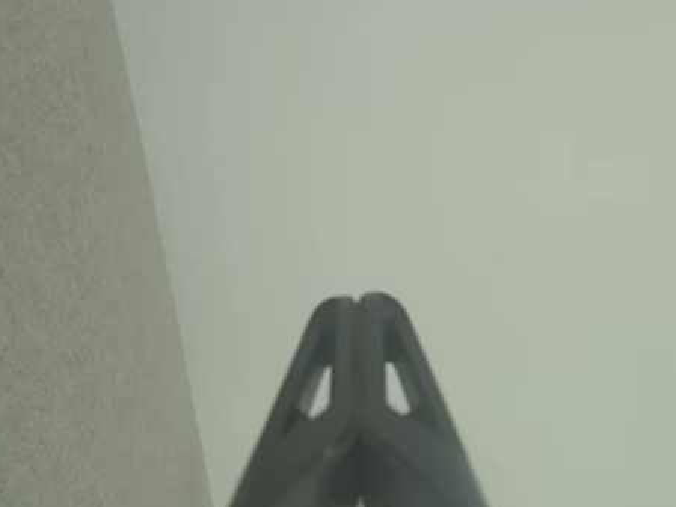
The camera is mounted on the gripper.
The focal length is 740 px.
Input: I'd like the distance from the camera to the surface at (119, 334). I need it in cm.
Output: 38.3 centimeters
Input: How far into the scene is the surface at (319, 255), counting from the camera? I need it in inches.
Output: 28.6 inches
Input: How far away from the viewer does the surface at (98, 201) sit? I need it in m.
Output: 0.362 meters
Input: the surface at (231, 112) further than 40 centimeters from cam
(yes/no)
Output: Yes
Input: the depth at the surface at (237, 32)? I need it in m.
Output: 0.615 meters
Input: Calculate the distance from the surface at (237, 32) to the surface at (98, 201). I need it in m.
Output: 0.300 meters
